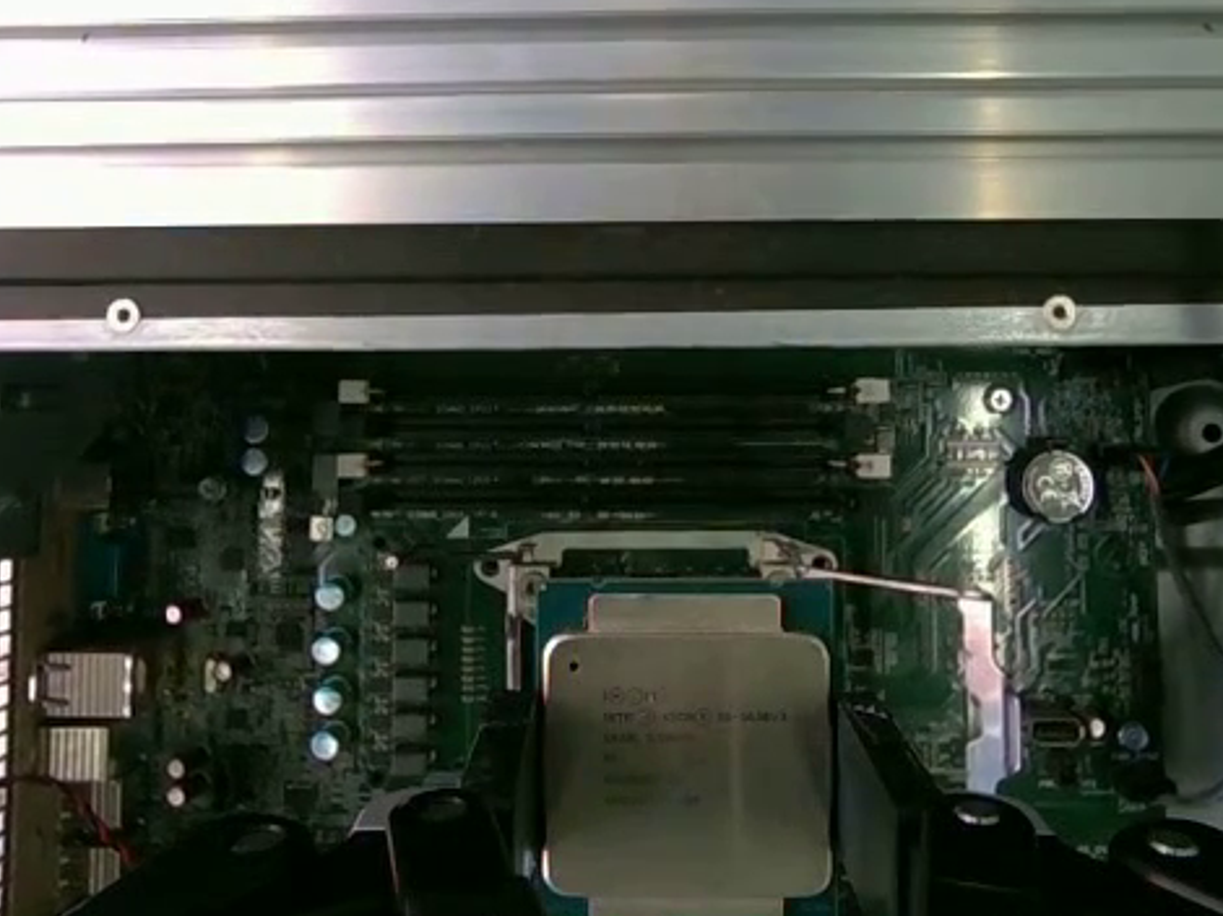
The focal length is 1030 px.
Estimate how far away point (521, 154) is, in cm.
32.9
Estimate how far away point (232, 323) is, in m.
0.151
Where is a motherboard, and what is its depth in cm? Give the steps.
Position in the image: (685, 545)
Edges: (57, 646), (1155, 637)
Span in the image = sqrt((1155 - 57)**2 + (646 - 637)**2) = 1098 px
Actual span ~ 30.3 cm
Depth = focal length * actual span / span in the image = 1030 * 30.3 / 1098 = 28.4 cm
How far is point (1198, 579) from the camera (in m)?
0.299
